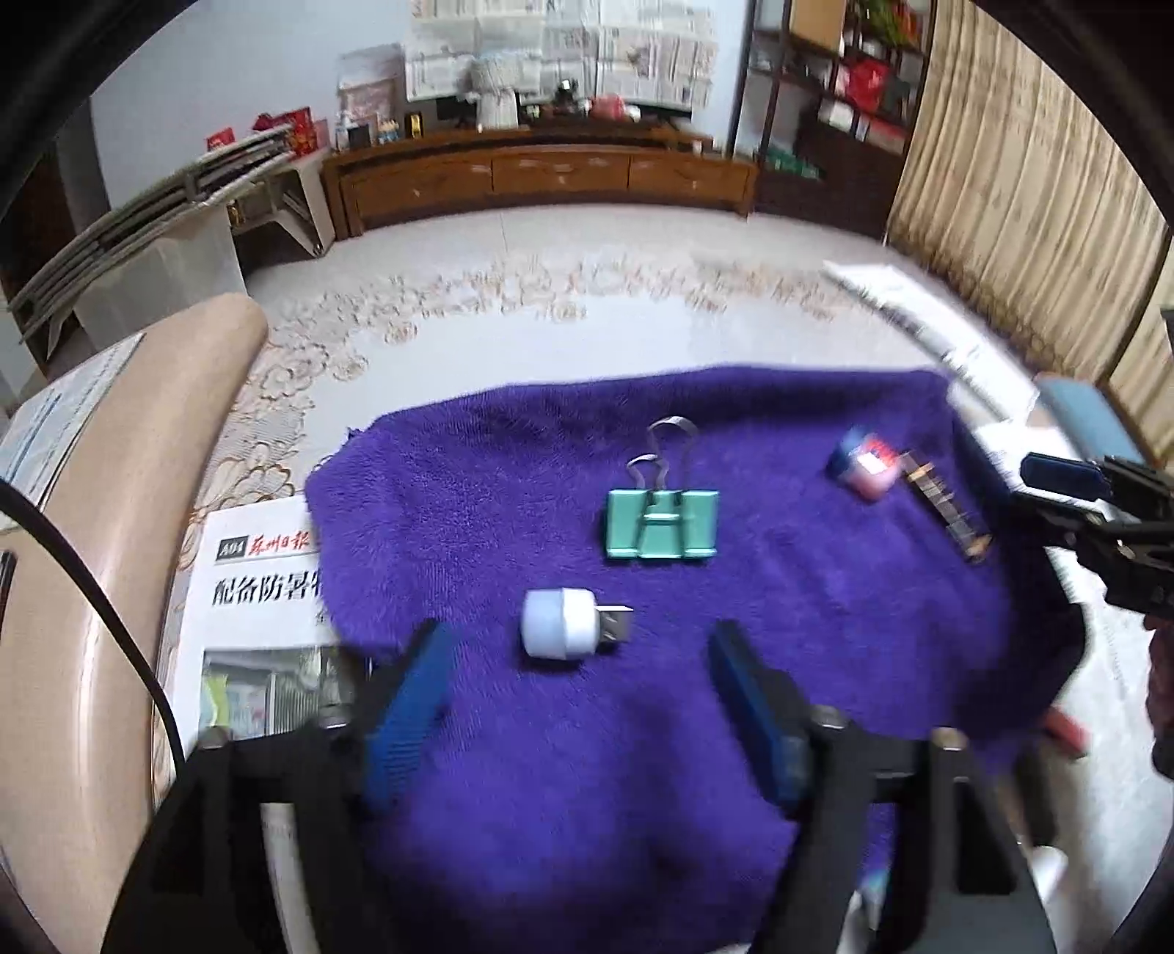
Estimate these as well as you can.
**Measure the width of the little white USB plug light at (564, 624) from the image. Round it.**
For the little white USB plug light at (564, 624), the width is 2 centimeters.

